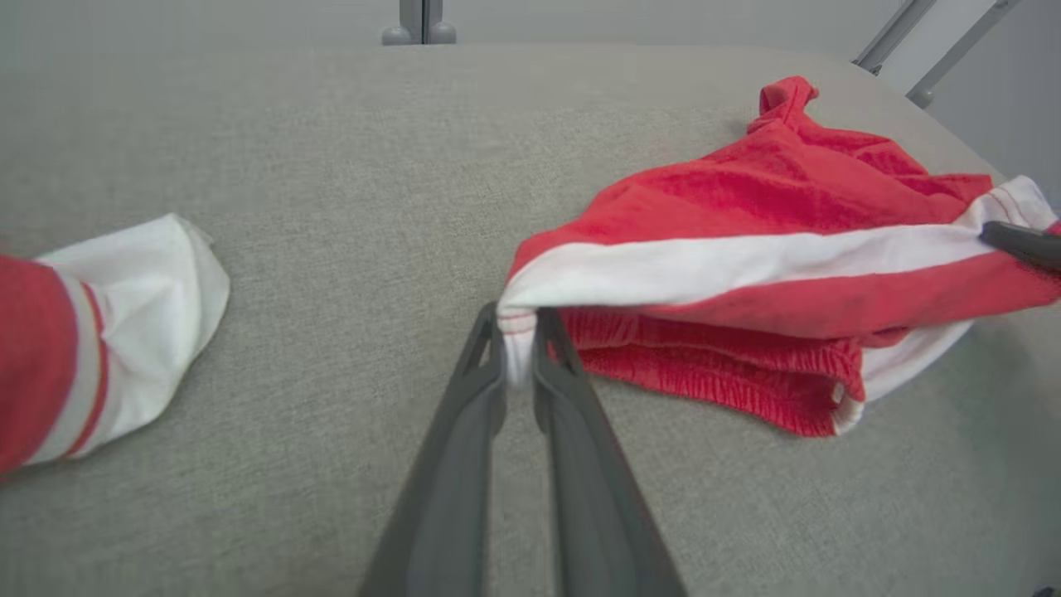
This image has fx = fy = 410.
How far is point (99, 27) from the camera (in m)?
0.426
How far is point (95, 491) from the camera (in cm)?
12.6
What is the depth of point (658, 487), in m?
0.166
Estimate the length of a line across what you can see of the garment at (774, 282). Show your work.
Real span: about 14.7 cm
Edges: (697, 159), (858, 418)
Span in pixels = sqrt((858 - 697)^2 + (418 - 159)^2) = 305 px
